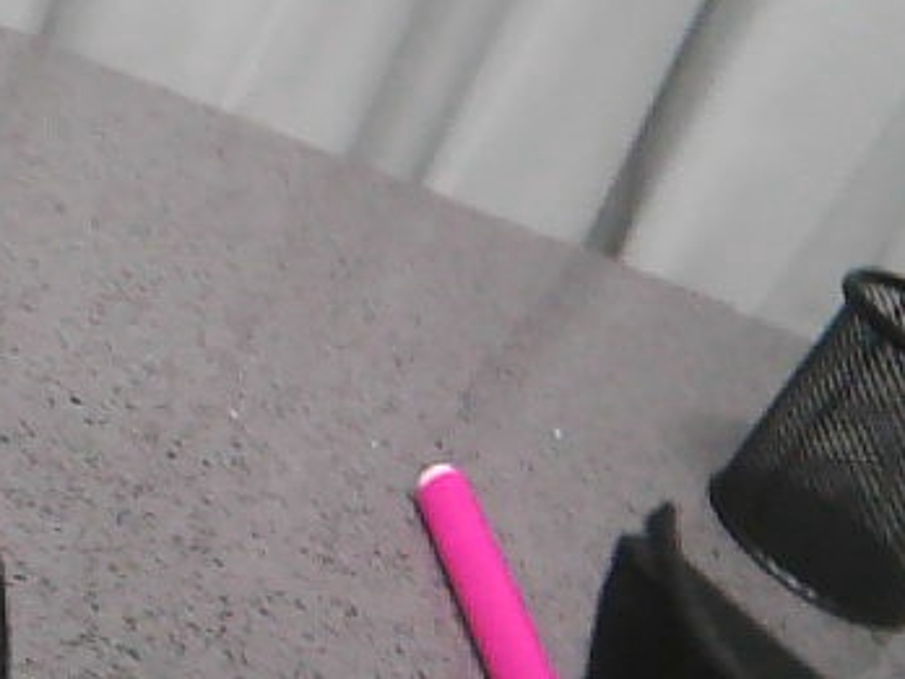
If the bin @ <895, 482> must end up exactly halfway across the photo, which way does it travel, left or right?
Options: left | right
left

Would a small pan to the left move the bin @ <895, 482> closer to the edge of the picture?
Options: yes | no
yes

